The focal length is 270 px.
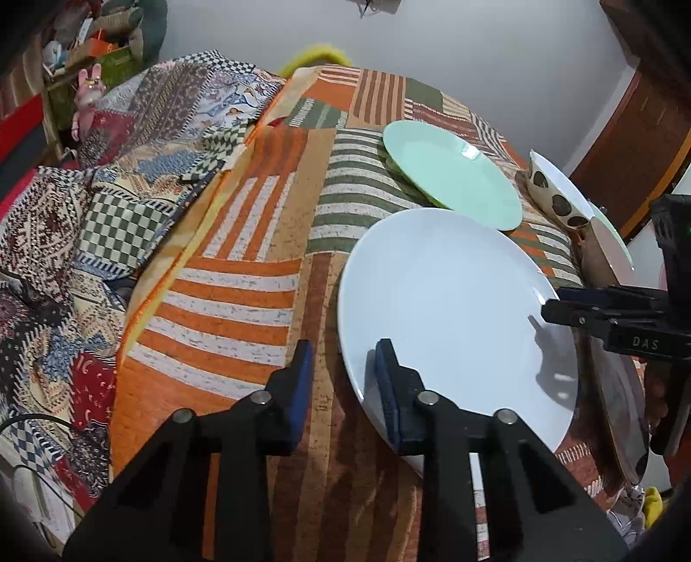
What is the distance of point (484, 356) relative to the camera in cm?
15.0

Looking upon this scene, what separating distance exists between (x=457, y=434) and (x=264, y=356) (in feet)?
0.38

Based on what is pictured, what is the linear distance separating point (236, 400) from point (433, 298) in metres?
0.13

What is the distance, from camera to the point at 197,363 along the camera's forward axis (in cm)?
13.3

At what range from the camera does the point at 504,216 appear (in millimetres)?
244

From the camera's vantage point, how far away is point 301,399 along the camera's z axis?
0.08 meters

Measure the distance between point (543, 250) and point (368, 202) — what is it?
0.659 feet

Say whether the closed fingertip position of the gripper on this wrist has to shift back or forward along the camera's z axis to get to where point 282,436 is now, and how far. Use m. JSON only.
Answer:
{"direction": "back", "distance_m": 0.064}

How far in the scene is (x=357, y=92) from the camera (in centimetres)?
52.7

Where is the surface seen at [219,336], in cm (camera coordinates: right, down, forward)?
(-7.9, 3.5, 14.8)

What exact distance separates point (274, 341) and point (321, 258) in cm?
6.1

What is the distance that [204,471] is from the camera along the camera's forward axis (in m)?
0.05

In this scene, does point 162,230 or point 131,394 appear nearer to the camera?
point 131,394

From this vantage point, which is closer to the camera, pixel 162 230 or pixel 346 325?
pixel 346 325

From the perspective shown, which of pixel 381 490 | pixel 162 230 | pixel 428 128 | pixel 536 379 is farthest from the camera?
pixel 428 128

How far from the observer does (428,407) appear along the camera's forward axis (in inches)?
2.86

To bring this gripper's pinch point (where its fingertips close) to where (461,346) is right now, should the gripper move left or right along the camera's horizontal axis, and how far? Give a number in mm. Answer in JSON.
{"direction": "right", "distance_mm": 72}

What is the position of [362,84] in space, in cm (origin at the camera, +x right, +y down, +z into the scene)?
(4.0, -48.9, 53.7)

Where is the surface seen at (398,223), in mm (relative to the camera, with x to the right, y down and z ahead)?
(33, -35, 164)

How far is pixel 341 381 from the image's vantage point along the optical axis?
0.13m

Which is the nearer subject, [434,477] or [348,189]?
[434,477]

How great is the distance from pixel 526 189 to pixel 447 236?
26.0 centimetres

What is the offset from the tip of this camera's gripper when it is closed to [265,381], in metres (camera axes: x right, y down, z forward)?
(-0.044, 0.021, 0.004)

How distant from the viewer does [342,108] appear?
45.2 centimetres

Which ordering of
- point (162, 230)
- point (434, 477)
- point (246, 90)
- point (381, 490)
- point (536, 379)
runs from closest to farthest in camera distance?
point (434, 477) → point (381, 490) → point (536, 379) → point (162, 230) → point (246, 90)

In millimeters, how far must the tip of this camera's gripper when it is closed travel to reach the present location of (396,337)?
28

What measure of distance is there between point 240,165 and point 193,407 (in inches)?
10.45
